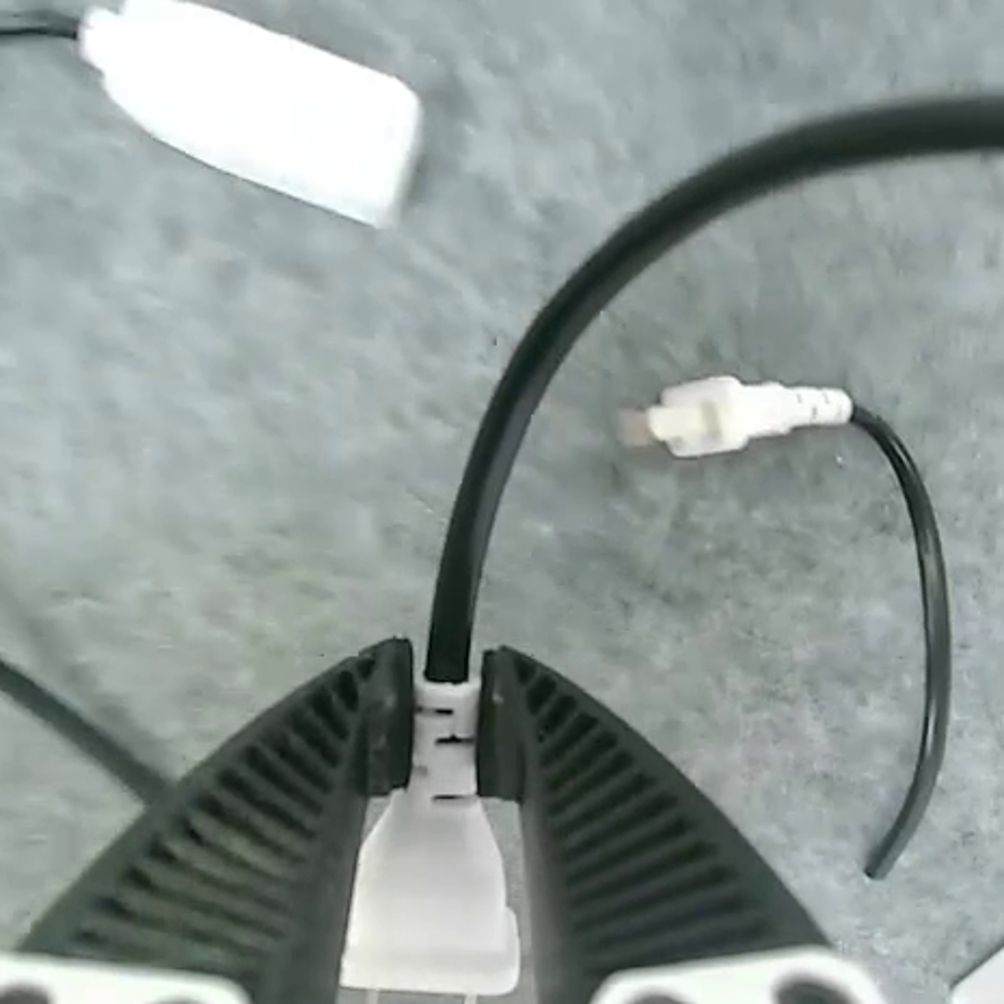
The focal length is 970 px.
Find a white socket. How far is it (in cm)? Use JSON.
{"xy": [264, 102], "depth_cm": 16.6}
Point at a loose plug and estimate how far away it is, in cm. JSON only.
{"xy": [733, 413], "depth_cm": 20.7}
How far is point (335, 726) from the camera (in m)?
0.11
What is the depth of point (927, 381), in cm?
22.7
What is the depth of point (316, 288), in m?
0.20
